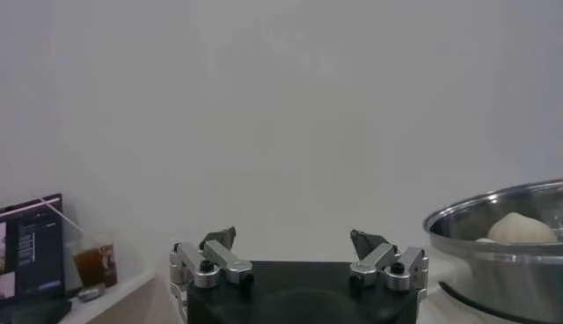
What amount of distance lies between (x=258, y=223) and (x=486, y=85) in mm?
614

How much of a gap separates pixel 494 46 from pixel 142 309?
3.391 ft

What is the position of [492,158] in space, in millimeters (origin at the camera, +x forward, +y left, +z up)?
(651, -476, 12)

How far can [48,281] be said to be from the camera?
2.220 ft

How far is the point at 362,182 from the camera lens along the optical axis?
0.667 meters

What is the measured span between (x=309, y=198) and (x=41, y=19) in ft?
2.597

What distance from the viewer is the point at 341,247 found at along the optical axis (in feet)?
2.211

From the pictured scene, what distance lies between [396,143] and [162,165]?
1.824ft

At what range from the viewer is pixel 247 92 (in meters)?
0.681

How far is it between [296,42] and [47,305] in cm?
69.9

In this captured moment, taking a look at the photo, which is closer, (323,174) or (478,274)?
(478,274)

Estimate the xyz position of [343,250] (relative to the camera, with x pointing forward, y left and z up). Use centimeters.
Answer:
(67.3, -14.1, -20.3)

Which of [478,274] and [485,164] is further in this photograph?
[485,164]

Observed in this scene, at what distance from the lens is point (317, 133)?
2.204 feet

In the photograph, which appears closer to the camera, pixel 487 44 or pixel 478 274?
pixel 478 274

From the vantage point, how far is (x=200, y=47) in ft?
2.251

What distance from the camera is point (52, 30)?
0.710 m

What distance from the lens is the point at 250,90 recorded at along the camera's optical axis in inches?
26.79

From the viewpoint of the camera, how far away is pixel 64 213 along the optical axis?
0.720 metres

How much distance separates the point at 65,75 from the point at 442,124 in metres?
0.915

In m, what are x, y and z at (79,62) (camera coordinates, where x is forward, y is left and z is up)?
(0.709, 0.503, 0.250)
